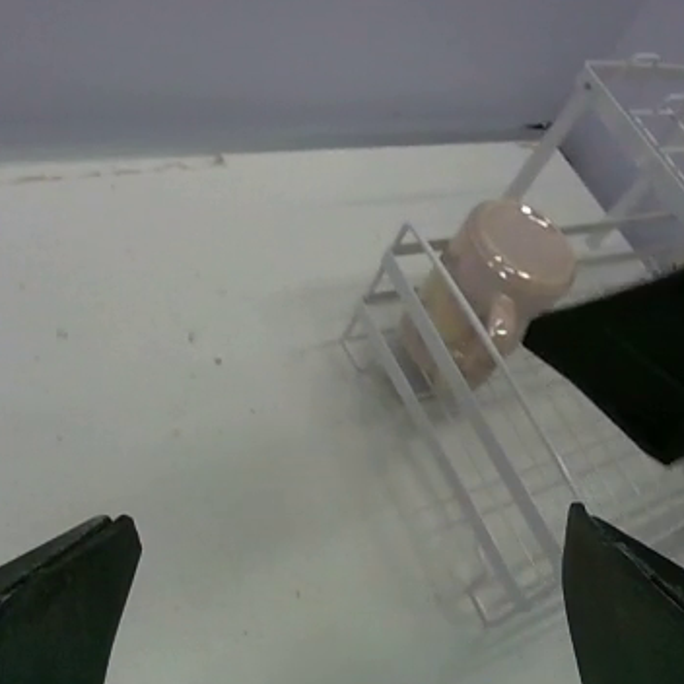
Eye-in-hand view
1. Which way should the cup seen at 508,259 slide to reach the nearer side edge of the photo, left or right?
right
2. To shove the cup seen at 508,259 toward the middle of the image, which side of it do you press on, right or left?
right
